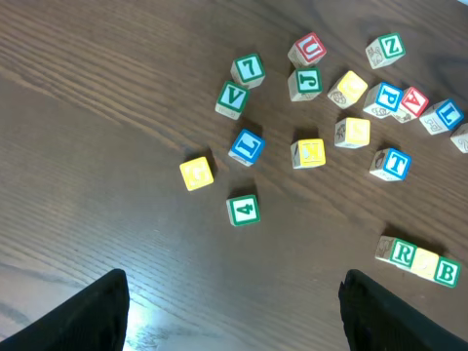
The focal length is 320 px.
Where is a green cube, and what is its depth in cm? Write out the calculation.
Position in the image: (244, 214)
Endpoints: (228, 214), (258, 207)
Apparent size = √((258 − 228)² + (214 − 207)²) = 31 px
True size ≈ 3.3 cm
Depth = focal length × true size / apparent size = 320 × 3.3 / 31 = 34.1 cm
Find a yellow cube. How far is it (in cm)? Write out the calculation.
Position in the image: (194, 169)
Endpoints: (183, 178), (210, 168)
Apparent size = √((210 − 183)² + (178 − 168)²) = 29 px
True size ≈ 3.1 cm
Depth = focal length × true size / apparent size = 320 × 3.1 / 29 = 34.2 cm
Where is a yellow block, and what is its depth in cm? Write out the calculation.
Position in the image: (426, 258)
Endpoints: (421, 276), (428, 251)
Apparent size = √((428 − 421)² + (276 − 251)²) = 26 px
True size ≈ 3.1 cm
Depth = focal length × true size / apparent size = 320 × 3.1 / 26 = 38.2 cm
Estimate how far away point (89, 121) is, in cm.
36.8
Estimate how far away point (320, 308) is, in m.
0.38
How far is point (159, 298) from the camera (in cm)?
36.1
